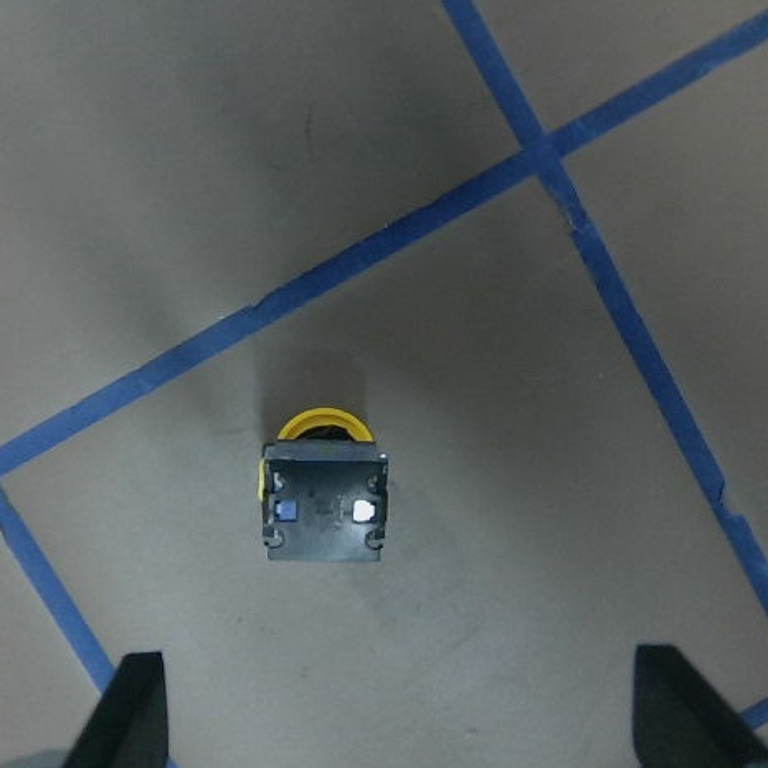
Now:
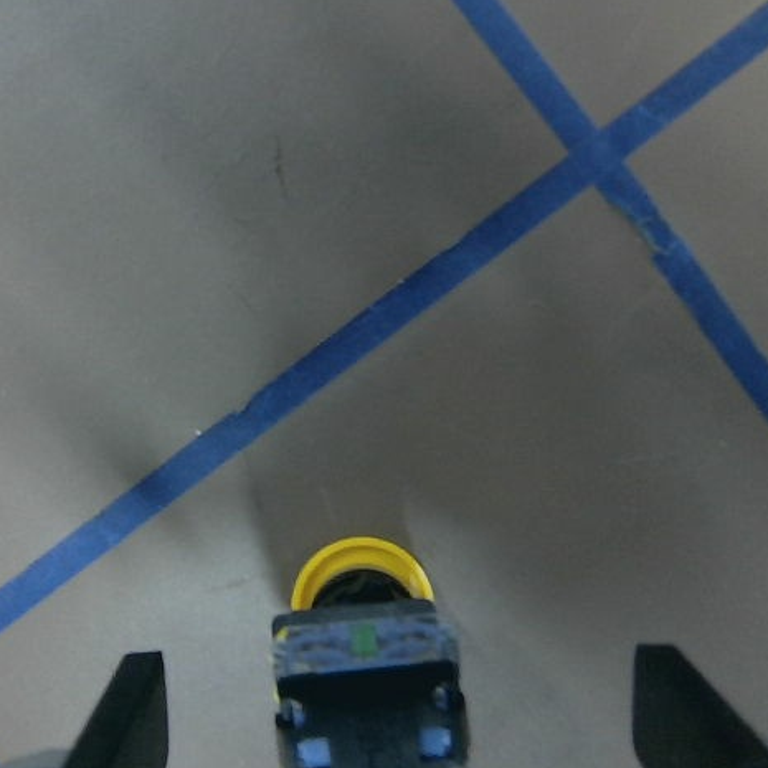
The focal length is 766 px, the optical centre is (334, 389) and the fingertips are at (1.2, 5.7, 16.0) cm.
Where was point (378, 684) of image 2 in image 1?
[333, 472]
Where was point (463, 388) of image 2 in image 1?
[419, 310]
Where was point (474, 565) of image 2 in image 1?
[409, 439]
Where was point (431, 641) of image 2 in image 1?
[371, 455]
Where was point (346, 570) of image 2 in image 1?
[316, 429]
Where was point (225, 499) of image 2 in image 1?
[234, 369]
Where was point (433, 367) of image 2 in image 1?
[400, 292]
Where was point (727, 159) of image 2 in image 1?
[635, 168]
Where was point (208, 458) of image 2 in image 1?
[227, 337]
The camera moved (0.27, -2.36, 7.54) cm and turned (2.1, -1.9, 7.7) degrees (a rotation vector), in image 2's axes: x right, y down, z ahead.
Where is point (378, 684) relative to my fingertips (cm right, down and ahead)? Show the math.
Same point in image 1: (333, 472)
Lens distortion: small
Without the rotation = (333, 472) rotated by (-2.1, 1.9, -7.7) degrees = (371, 498)
Parallax in y = 498 − 684 = -186 px
Pixels from centre = 498 − 389 = 109 px
Depth = (focal length × move down − pixels from centre × move ahead) / parallax = (766 × (-2.36) − 109 × 7.54) / (-186) = (-1807.76 − 821.86) / (-186) = -2629.62 / (-186) = 14.1 cm
Right of the camera = (x − centre x) × depth / focal length = (378 − 334) × 14.1 / 766 = 0.8 cm
Down from the camera = (y − centre y) × depth / focal length = (684 − 389) × 14.1 / 766 = 5.4 cm
From the fingertips = (right, down, depth) − fingertips = (0.8, 5.4, 14.1) − (1.2, 5.7, 16.0) = (-0.4, -0.3, -1.9) cm
Between the fingers? yes
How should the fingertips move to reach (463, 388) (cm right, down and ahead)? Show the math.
Same point in image 1: (419, 310)
Lens distortion: small
Without the rotation = (419, 310) rotated by (-2.1, 1.9, -7.7) degrees = (435, 326)
Parallax in y = 326 − 388 = -62 px
Pixels from centre = 326 − 389 = -63 px
Depth = (focal length × move down − pixels from centre × move ahead) / parallax = (766 × (-2.36) − (-63) × 7.54) / (-62) = (-1807.76 − (-475.02)) / (-62) = -1332.74 / (-62) = 21.5 cm
Right of the camera = (x − centre x) × depth / focal length = (463 − 334) × 21.5 / 766 = 3.6 cm
Down from the camera = (y − centre y) × depth / focal length = (388 − 389) × 21.5 / 766 = 0.0 cm
From the fingertips = (right, down, depth) − fingertips = (3.6, 0.0, 21.5) − (1.2, 5.7, 16.0) = (2.4, -5.7, 5.5) cm
Between the fingers? no
